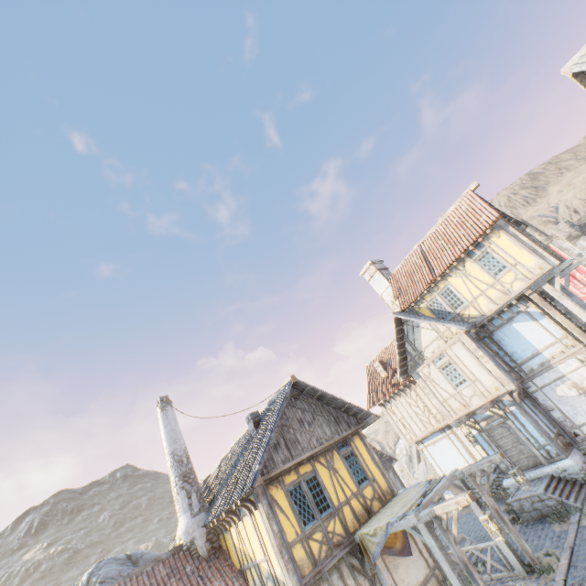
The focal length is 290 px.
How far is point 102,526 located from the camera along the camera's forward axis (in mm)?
77125

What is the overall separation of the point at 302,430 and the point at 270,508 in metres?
2.96

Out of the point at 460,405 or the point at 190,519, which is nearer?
the point at 190,519

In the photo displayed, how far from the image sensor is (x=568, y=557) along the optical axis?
8500 mm

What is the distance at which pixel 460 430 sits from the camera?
55.0 feet

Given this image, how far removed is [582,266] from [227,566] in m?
48.8

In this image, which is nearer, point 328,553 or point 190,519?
point 328,553

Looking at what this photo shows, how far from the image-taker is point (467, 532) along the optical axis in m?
13.8

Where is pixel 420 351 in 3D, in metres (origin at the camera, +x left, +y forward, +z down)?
(-7.21, 16.53, 3.28)

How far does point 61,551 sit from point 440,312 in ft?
315

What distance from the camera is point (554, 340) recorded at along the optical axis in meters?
12.8

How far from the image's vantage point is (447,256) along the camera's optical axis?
15.6 m

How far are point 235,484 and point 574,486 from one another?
514 inches

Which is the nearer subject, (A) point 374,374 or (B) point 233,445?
(B) point 233,445

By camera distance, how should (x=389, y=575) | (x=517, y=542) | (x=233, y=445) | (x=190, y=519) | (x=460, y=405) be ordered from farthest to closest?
(x=233, y=445), (x=460, y=405), (x=190, y=519), (x=389, y=575), (x=517, y=542)

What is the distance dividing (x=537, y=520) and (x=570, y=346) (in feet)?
22.9

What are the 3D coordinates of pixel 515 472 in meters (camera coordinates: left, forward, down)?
(-6.93, 9.10, 5.59)

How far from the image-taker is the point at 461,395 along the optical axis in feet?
48.6

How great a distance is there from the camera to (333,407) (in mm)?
13609

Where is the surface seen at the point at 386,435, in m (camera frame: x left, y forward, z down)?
(-23.52, 73.44, 35.69)

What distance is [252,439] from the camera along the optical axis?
13.0 m

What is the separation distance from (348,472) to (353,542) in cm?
222

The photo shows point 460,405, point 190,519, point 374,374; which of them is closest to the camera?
point 190,519
